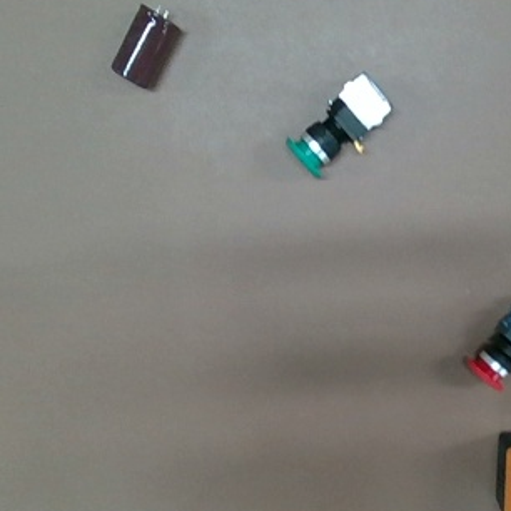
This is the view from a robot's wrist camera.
Estimate the distance between the camera and the dark maroon cylinder. No need to be exact. -> 46cm.
Determine the physical width of the dark maroon cylinder. No need to be exact. -> 3cm.
Give an estimate of the overall length of the dark maroon cylinder. No need to be exact. -> 5cm.
